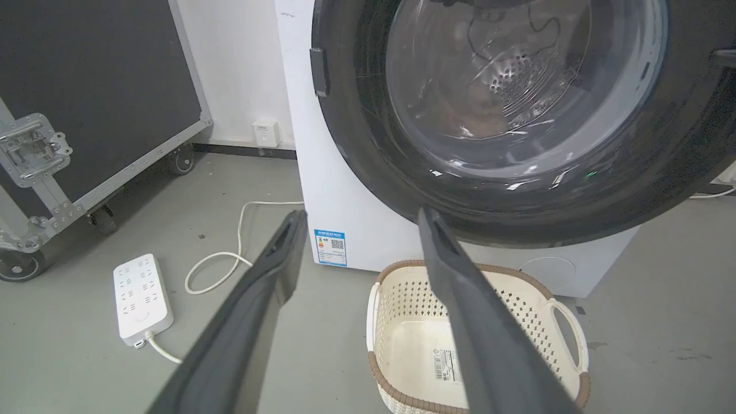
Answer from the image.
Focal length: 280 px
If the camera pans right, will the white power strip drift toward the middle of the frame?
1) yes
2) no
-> 2) no
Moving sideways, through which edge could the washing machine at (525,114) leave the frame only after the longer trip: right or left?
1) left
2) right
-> 1) left
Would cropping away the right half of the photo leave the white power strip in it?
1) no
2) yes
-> 2) yes
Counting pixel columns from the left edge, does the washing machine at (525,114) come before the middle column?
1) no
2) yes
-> 1) no
